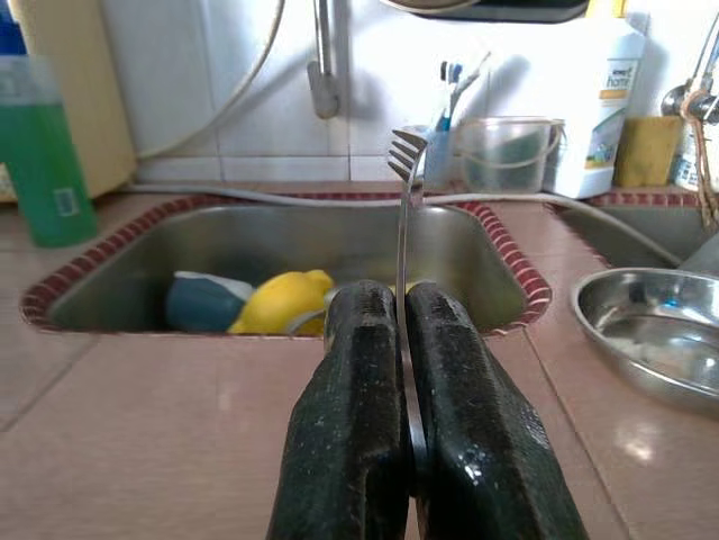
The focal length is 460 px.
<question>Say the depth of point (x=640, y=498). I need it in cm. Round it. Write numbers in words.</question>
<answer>Nineteen centimetres.</answer>
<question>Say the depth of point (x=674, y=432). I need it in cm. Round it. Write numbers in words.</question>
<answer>Twenty-two centimetres.</answer>
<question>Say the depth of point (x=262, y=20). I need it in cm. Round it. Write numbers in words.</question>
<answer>Fifty-nine centimetres.</answer>
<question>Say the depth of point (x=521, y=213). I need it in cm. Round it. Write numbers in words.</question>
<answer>Fifty-three centimetres.</answer>
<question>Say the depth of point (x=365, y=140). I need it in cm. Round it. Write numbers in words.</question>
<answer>Sixty-five centimetres.</answer>
